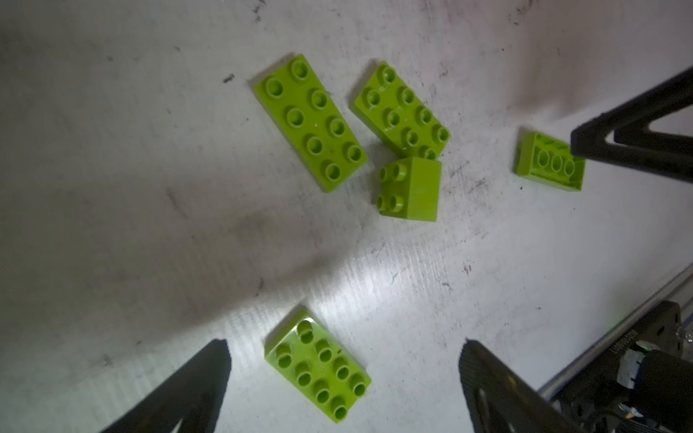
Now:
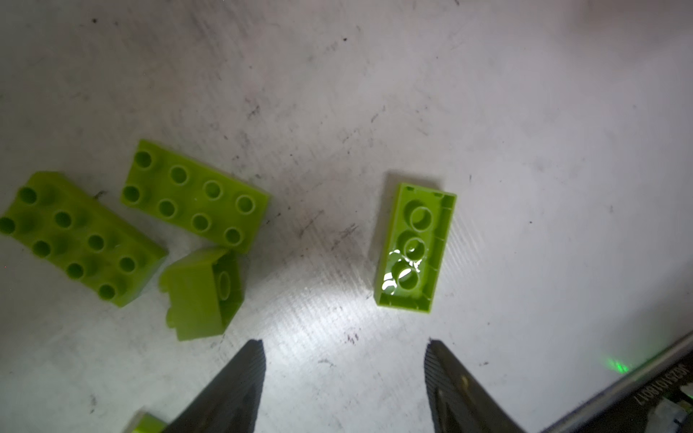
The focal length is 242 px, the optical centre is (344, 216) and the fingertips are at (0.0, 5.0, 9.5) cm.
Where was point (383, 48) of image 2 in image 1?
[520, 64]
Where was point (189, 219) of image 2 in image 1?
[406, 133]
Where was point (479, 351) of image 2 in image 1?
[537, 297]
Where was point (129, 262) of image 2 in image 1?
[357, 152]
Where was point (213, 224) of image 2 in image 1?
[420, 143]
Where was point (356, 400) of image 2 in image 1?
[460, 324]
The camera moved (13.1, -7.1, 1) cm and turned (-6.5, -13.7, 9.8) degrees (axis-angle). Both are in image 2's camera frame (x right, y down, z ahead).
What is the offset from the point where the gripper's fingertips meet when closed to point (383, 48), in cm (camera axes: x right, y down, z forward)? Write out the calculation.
Same point in image 1: (520, 64)
Lens distortion: small
With the camera's turn undone = (520, 64) rotated by (6.5, 13.7, -9.8) degrees = (612, -69)
Parallax in x = 612 - 383 = 229 px
Pixels from centre = 612 - 344 = 268 px
Depth = (focal length × move right - pixels from centre × move ahead) / parallax = (242 × 13.1 - 268 × 1) / 229 = (3170.2 - 268) / 229 = 2902.2 / 229 = 12.7 cm
Right of the camera ≈ 2.1 cm
Down from the camera ≈ -8.2 cm
Offset = (right, down, depth) - fingertips = (2.1, -8.2, 12.7) - (0.0, 5.0, 9.5) = (2.1, -13.2, 3.2) cm
Is that point where the fingertips would close? no
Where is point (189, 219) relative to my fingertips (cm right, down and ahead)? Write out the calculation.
Same point in image 1: (406, 133)
Lens distortion: small
With the camera's turn undone = (406, 133) rotated by (6.5, 13.7, -9.8) degrees = (457, 75)
Parallax in x = 457 - 189 = 268 px
Pixels from centre = 457 - 344 = 113 px
Depth = (focal length × move right - pixels from centre × move ahead) / parallax = (242 × 13.1 - 113 × 1) / 268 = (3170.2 - 113) / 268 = 3057.2 / 268 = 11.4 cm
Right of the camera = (x - centre x) × depth / focal length = (189 - 344) × 11.4 / 242 = -7.3 cm
Down from the camera = (y - centre y) × depth / focal length = (219 - 216) × 11.4 / 242 = 0.1 cm
Offset = (right, down, depth) - fingertips = (-7.3, 0.1, 11.4) - (0.0, 5.0, 9.5) = (-7.3, -4.9, 1.9) cm
Is that point where the fingertips would close? no
